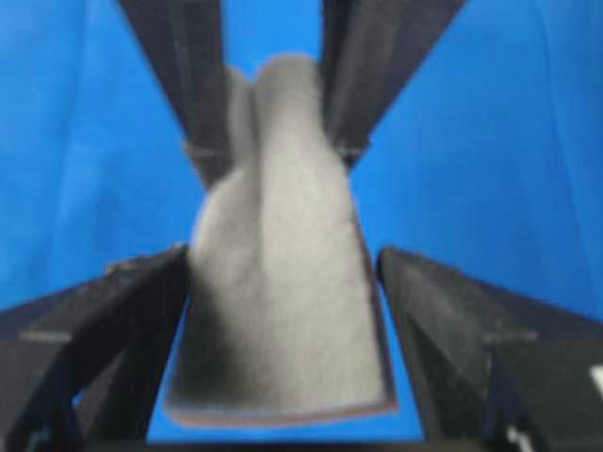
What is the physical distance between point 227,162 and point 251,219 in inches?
0.75

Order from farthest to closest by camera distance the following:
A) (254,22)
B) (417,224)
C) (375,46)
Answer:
(254,22), (417,224), (375,46)

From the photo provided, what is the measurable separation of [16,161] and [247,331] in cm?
24.5

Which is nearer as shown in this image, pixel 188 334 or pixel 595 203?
pixel 188 334

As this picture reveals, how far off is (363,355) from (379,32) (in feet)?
0.227

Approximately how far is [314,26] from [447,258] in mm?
174

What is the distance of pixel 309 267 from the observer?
0.449 feet

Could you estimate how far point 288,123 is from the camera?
165 mm

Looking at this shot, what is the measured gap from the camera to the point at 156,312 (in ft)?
0.435

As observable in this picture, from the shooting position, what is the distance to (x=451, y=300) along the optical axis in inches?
4.12

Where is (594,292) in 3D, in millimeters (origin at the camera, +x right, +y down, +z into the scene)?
(156, 30, 323)

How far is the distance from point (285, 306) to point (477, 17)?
33.4cm

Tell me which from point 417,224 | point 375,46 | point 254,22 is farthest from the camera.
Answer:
point 254,22

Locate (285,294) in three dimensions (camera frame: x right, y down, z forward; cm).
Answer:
(-0.3, 1.3, 13.4)

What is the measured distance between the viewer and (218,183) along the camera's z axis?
0.513 feet

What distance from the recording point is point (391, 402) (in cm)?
12.9

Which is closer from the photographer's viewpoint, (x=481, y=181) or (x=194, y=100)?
(x=194, y=100)

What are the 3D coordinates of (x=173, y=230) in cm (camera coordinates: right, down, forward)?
(-6.6, -0.2, 32.5)

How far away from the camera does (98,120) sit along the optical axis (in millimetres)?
353

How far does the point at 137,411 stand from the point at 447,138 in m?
0.275

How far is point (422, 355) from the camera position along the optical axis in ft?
0.435

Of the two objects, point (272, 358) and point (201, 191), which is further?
point (201, 191)

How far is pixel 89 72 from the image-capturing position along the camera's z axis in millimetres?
367
